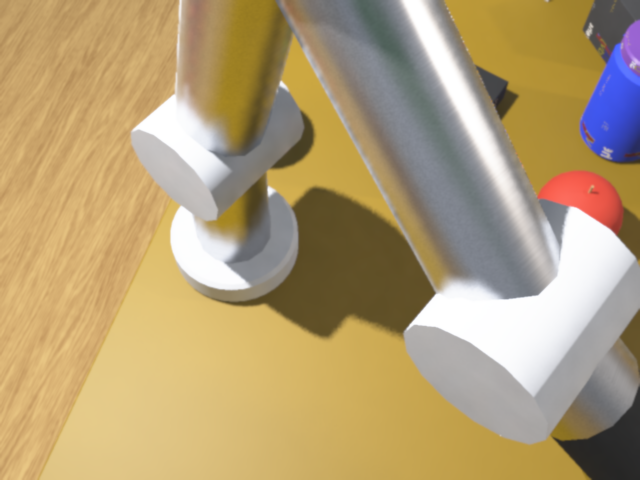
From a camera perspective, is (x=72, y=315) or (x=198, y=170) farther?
(x=72, y=315)

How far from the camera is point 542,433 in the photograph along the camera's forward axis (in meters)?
0.434

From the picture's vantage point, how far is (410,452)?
73.6 cm

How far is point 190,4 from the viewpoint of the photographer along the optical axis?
469mm

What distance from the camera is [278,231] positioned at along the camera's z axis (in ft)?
2.627

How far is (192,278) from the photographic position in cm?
78.4

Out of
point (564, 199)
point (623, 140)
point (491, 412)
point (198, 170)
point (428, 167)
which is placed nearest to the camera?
point (428, 167)

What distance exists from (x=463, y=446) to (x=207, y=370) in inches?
9.56

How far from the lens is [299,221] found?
847 mm

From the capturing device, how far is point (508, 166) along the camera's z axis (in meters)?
0.412

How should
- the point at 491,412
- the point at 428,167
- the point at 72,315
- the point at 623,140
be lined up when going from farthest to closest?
the point at 72,315 → the point at 623,140 → the point at 491,412 → the point at 428,167

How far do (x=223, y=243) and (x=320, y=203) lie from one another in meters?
0.144

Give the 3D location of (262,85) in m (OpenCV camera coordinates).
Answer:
(-0.037, -0.099, 0.531)

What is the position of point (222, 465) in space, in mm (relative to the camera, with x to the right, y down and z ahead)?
(-86, 198, 728)

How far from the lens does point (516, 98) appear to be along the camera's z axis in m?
0.925

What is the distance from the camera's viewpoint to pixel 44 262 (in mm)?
1605

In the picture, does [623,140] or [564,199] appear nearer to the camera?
[564,199]

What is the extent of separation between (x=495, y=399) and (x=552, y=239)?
0.091 metres

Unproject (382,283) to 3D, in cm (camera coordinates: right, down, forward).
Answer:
(6.1, 4.3, 81.4)

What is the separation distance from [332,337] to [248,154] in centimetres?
23.2

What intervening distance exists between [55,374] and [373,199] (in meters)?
0.879

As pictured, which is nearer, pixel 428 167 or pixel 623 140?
pixel 428 167

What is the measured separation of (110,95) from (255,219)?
117.6 cm
